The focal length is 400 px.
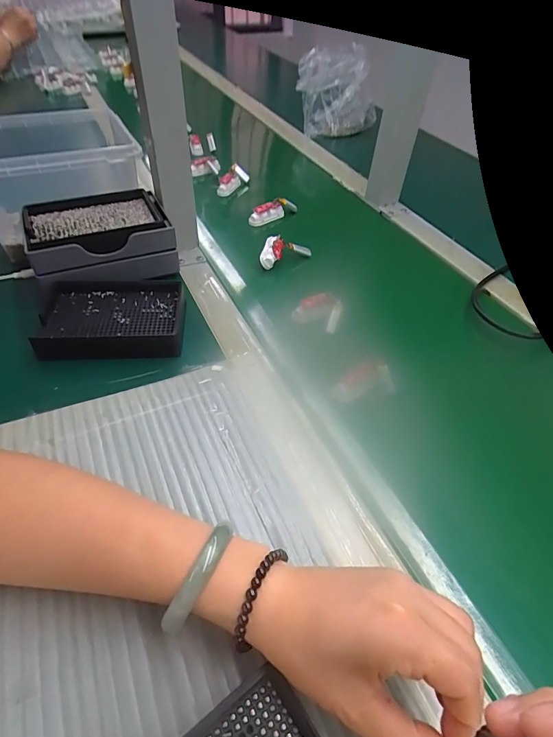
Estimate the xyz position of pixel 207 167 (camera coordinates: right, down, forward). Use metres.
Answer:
(-0.122, -0.356, 0.714)

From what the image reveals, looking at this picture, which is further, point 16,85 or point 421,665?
point 16,85

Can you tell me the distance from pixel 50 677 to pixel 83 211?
1.452 ft

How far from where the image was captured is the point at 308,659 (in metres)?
0.190

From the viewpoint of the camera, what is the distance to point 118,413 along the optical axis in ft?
1.156

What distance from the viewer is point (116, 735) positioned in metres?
0.216

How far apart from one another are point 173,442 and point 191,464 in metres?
0.026

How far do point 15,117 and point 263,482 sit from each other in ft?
1.860

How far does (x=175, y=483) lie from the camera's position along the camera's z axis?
12.37 inches

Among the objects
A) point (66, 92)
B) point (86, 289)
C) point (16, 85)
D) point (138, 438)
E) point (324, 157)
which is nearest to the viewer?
point (138, 438)

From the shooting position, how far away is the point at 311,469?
1.060 feet

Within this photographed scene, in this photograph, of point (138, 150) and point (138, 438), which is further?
point (138, 150)

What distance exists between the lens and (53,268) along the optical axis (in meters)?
0.421

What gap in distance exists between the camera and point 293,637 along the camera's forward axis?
19.5 centimetres

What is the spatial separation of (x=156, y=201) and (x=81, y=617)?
43.5cm

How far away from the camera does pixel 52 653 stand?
233 mm

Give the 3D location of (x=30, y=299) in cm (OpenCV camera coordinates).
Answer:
(-28.7, -8.0, 46.9)

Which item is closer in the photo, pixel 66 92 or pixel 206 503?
pixel 206 503

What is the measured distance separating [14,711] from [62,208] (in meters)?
0.464

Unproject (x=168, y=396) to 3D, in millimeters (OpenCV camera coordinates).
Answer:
(-100, 26, 372)

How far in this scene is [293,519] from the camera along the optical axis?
0.295 meters

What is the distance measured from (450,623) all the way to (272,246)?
1.430 ft

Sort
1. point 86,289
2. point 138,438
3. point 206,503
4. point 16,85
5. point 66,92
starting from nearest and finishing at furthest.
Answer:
point 206,503 → point 138,438 → point 86,289 → point 66,92 → point 16,85
